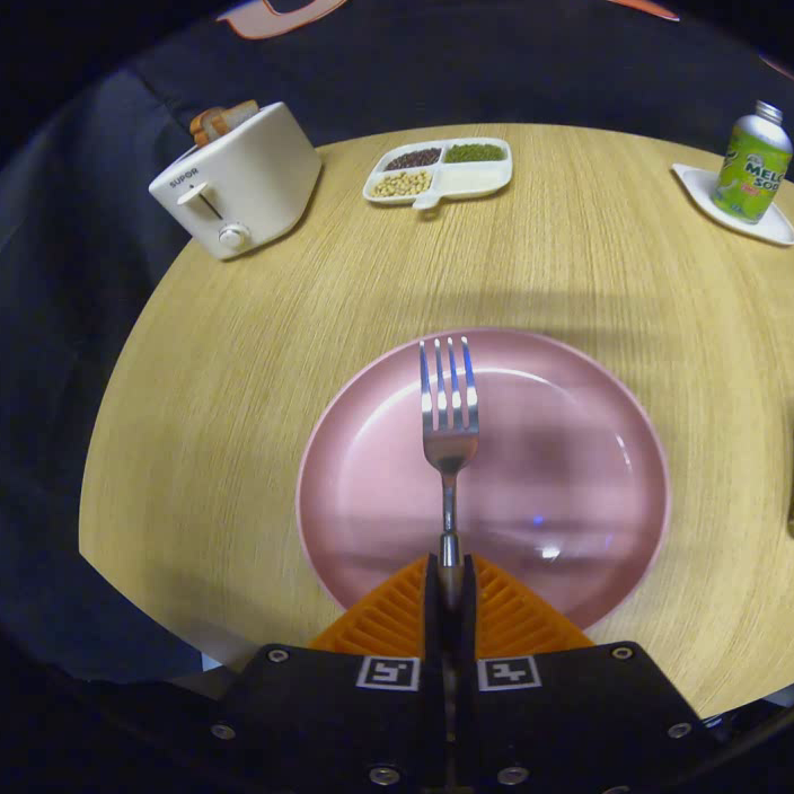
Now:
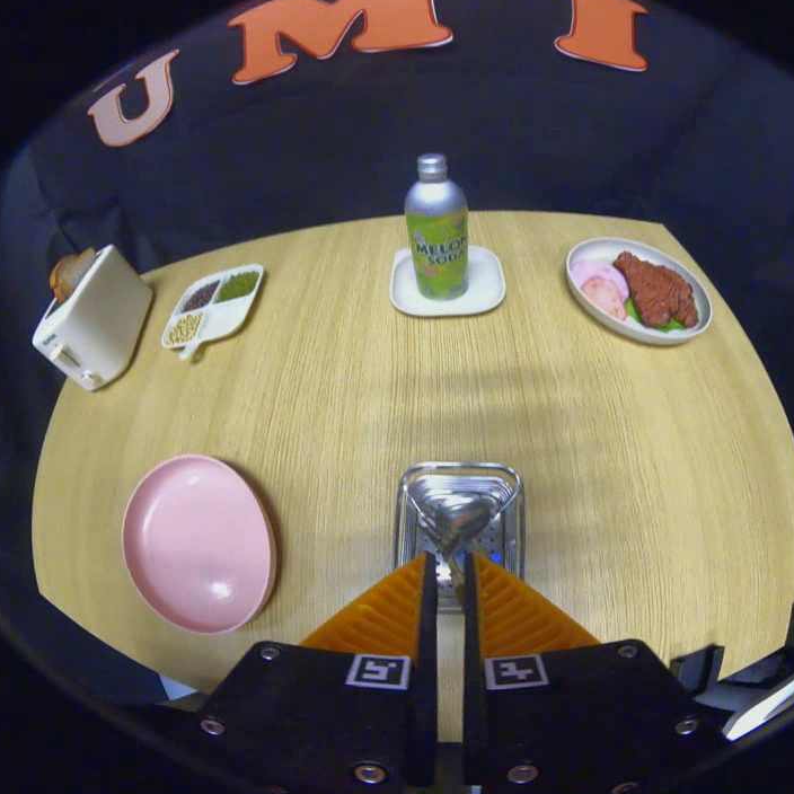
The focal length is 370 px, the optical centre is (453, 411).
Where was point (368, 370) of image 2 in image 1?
[706, 267]
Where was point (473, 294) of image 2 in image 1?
[766, 226]
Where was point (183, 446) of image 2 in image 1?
[428, 316]
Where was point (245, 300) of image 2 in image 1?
[495, 165]
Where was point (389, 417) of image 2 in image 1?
[748, 324]
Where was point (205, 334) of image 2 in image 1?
[445, 189]
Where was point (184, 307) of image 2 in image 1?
[390, 166]
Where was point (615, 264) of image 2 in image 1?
out of view
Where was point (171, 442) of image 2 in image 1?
[401, 313]
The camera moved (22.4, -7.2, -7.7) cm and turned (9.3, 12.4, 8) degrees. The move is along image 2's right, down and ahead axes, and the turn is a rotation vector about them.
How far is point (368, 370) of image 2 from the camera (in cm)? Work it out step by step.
In image 1: (706, 267)
Lens distortion: too large to triangulate
Estimated depth ≈ 37.1 cm
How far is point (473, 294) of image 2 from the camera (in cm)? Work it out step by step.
In image 1: (766, 226)
Lens distortion: too large to triangulate
Estimated depth ≈ 41.4 cm
